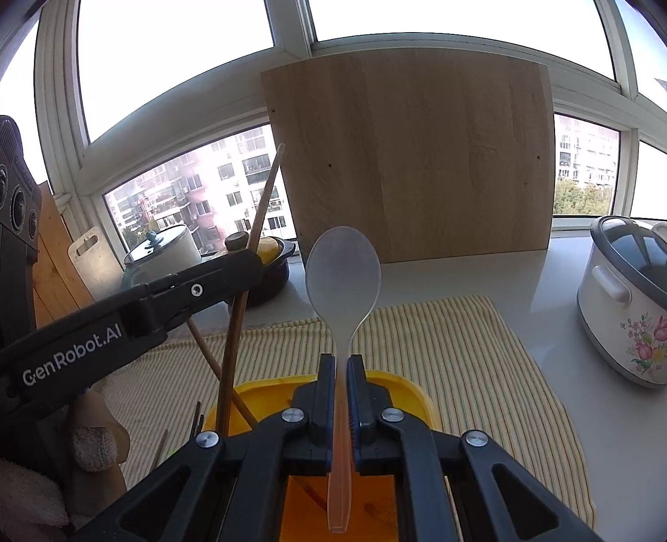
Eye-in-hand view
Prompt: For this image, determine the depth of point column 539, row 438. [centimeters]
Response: 18.9 cm

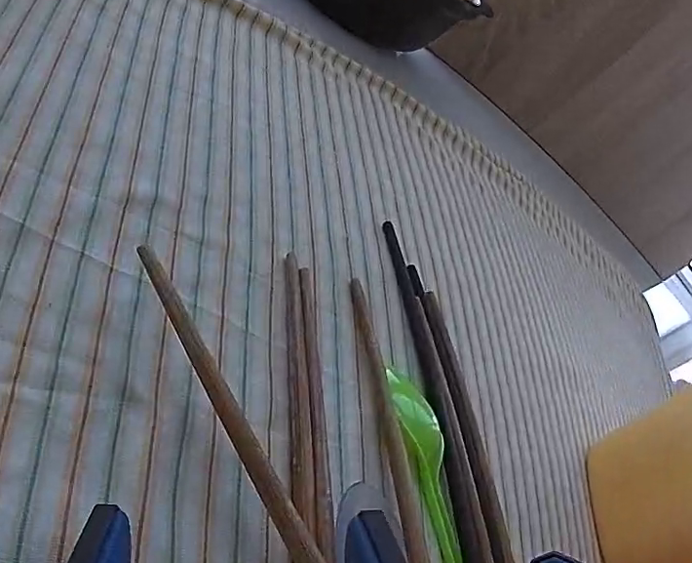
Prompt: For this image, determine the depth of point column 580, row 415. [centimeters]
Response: 33.0 cm

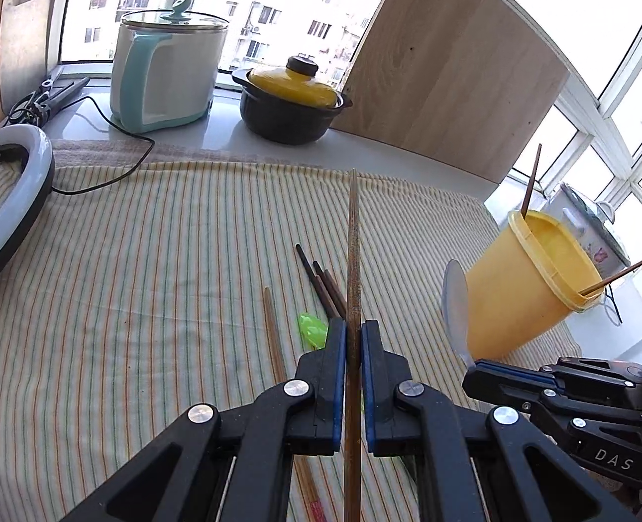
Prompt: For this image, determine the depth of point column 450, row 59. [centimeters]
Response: 46.5 cm

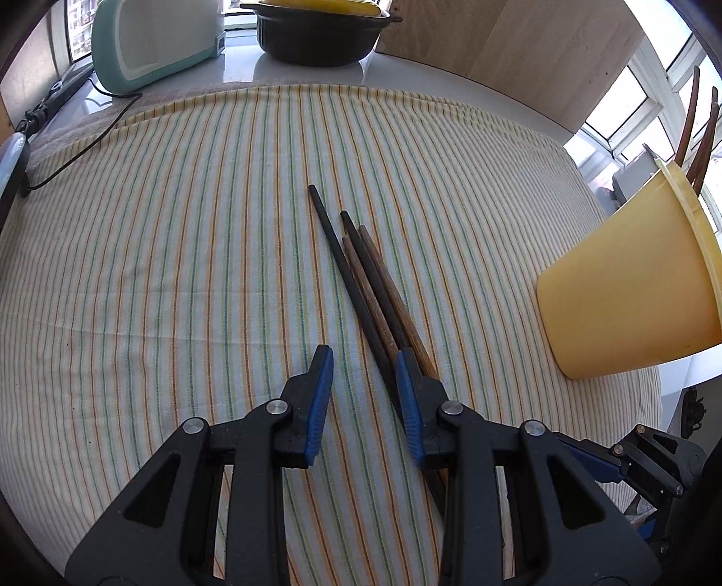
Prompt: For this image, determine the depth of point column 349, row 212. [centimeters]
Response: 16.2 cm

